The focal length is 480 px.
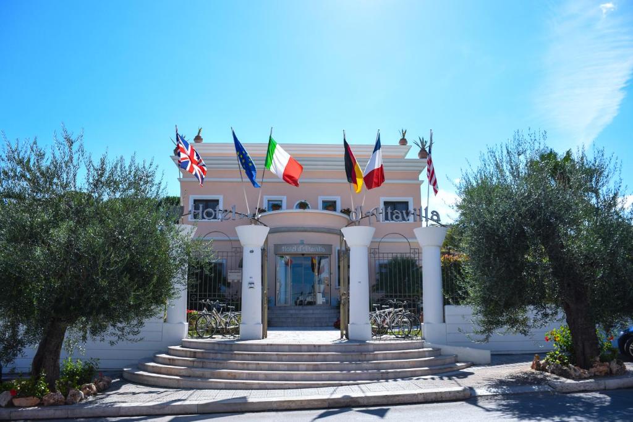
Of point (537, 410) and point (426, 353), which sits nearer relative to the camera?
point (537, 410)

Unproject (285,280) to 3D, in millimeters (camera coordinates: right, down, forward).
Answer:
(-1316, 3005, 20844)

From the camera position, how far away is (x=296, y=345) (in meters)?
10.7

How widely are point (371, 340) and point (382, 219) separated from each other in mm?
12042

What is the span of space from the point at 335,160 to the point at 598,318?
1559 centimetres

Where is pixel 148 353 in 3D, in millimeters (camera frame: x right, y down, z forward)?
(-4082, 3446, 11742)

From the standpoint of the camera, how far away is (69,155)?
880 centimetres

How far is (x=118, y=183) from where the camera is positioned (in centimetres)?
895

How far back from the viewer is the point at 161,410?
789 centimetres

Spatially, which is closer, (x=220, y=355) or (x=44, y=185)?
(x=44, y=185)

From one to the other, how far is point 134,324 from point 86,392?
1726 millimetres

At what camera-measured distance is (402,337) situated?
12289 millimetres

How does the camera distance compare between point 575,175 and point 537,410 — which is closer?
point 537,410

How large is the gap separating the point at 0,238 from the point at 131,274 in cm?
215

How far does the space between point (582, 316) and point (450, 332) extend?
3.43 m

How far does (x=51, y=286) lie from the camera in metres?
7.85

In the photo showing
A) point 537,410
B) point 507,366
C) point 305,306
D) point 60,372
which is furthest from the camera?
point 305,306

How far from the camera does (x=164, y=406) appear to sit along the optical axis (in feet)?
26.0

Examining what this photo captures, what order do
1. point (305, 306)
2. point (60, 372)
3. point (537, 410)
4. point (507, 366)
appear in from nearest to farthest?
point (537, 410) → point (60, 372) → point (507, 366) → point (305, 306)

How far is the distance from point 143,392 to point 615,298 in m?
9.15

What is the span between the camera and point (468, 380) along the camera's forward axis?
959 centimetres

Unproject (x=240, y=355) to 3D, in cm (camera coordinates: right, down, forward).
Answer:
(-164, 313, 1047)

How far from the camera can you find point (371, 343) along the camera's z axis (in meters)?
11.1
